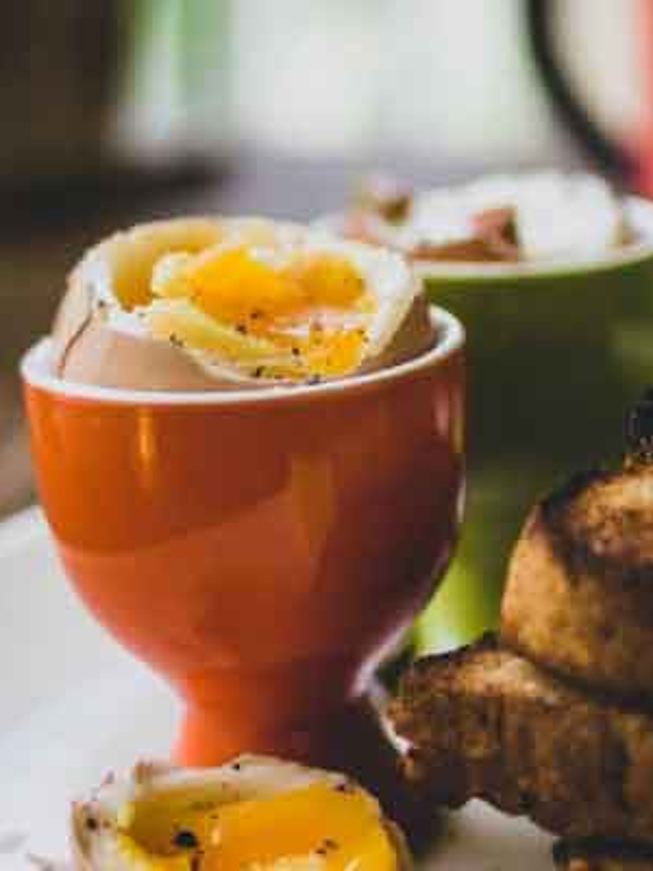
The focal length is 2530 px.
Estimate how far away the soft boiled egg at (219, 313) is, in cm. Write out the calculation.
Edges: (58, 306), (430, 306)
Physical size ≈ 4.2 cm
Size in pixels = 430 - 58 = 372 px
Depth = focal length × physical size / size in pixels = 2530 × 4.2 / 372 = 28.6 cm
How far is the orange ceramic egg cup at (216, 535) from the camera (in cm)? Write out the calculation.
Edges: (445, 312), (182, 761)
Physical size ≈ 5.8 cm
Size in pixels = √((445 - 182)² + (761 - 312)²) = 520 px
Depth = focal length × physical size / size in pixels = 2530 × 5.8 / 520 = 28.2 cm
